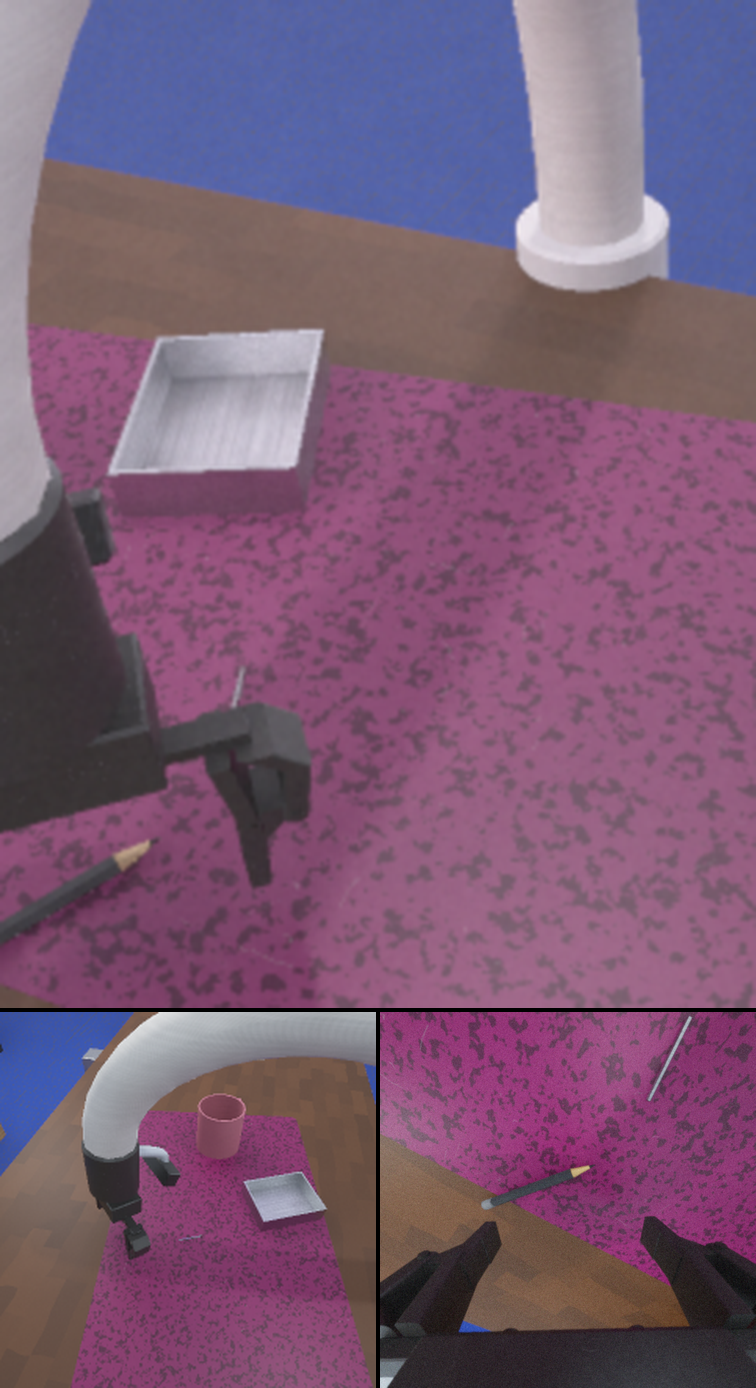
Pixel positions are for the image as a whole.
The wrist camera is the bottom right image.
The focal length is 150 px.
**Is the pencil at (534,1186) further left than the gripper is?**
Yes.

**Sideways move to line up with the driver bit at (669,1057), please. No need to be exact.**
Right: 6cm.

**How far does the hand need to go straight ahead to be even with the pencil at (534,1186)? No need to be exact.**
2cm.

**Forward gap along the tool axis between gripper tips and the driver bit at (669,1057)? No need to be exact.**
2cm.

